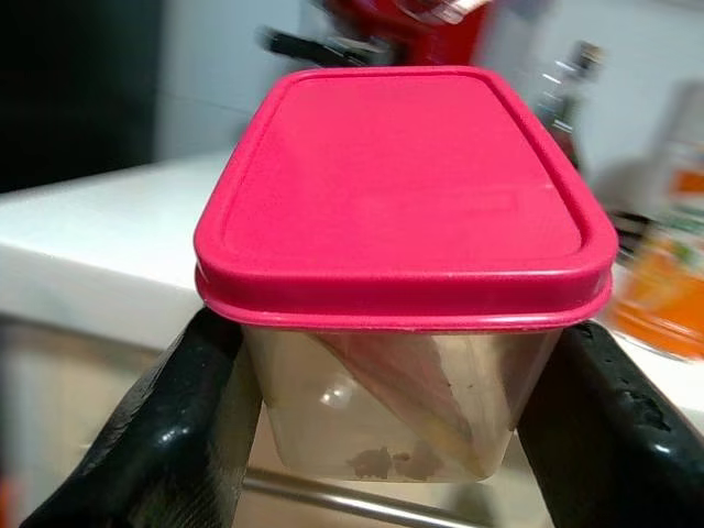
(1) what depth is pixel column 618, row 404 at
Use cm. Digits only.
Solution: 6.0
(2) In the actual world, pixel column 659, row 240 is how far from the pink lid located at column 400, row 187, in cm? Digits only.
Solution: 22.0
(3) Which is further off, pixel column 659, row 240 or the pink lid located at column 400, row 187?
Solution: pixel column 659, row 240
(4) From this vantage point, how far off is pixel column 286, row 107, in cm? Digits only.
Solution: 10.4
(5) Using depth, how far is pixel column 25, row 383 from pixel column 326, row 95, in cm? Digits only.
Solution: 19.0
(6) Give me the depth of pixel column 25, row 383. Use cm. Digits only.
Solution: 19.6
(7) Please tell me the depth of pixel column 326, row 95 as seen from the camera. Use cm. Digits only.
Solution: 10.8
